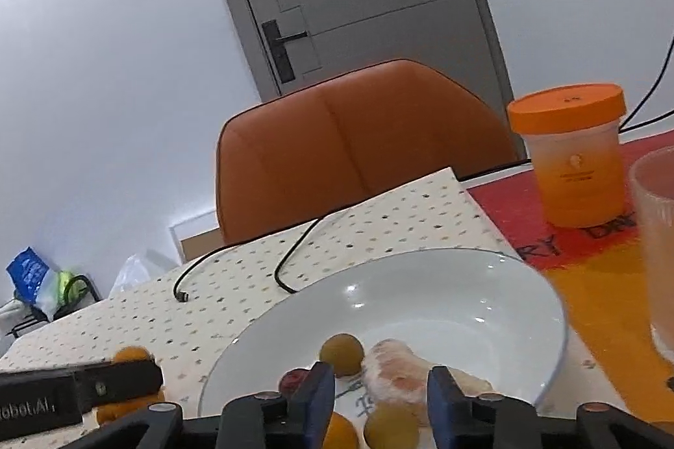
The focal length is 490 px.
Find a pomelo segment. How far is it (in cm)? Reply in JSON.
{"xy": [398, 379], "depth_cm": 24.4}
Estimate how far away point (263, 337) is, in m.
0.314
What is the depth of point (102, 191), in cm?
170.3
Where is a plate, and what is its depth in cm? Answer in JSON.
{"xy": [495, 285], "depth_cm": 28.9}
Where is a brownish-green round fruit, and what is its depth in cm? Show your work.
Pixel: (391, 431)
Opposite edges: (363, 427), (419, 434)
Size in the image = √((419 - 363)² + (434 - 427)²) = 56 px
Physical size ≈ 2.5 cm
Depth = focal length × physical size / size in the image = 490 × 2.5 / 56 = 21.9 cm
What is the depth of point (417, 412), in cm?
21.8
